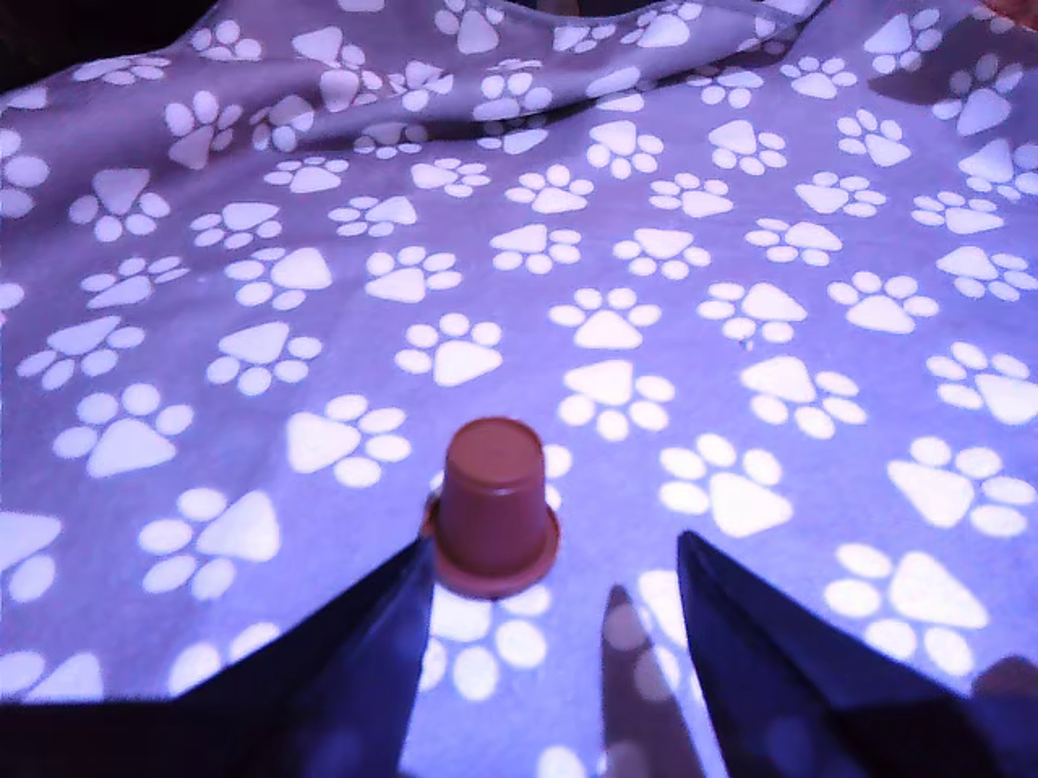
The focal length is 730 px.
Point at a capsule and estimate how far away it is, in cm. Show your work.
Pixel: (490, 504)
Edges: (468, 423), (505, 597)
Span in the image = √((505 - 468)² + (597 - 423)²) = 178 px
True span ≈ 3.8 cm
Distance from the camera = focal length · true span / span in the image = 730 · 3.8 / 178 = 15.6 cm
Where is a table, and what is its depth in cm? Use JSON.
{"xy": [763, 243], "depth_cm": 26.1}
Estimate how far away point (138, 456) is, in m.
0.185
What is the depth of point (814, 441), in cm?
19.2
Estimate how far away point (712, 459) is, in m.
0.187
